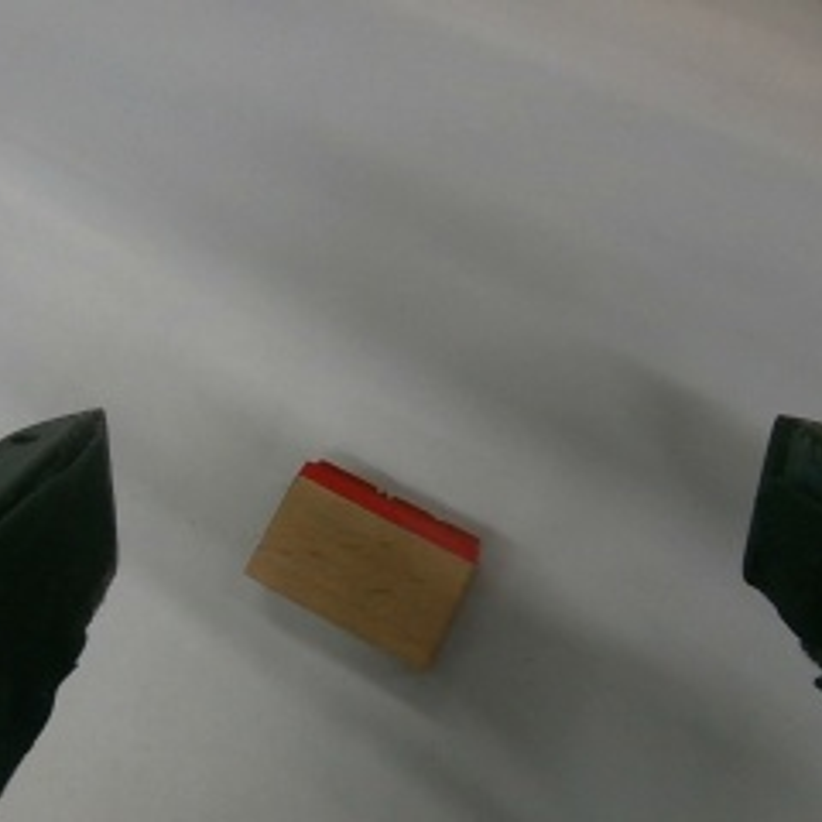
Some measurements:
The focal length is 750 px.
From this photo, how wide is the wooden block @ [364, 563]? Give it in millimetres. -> 24 millimetres
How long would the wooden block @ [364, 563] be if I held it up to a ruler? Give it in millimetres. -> 36 millimetres
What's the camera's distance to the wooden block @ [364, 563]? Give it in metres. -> 0.130 metres
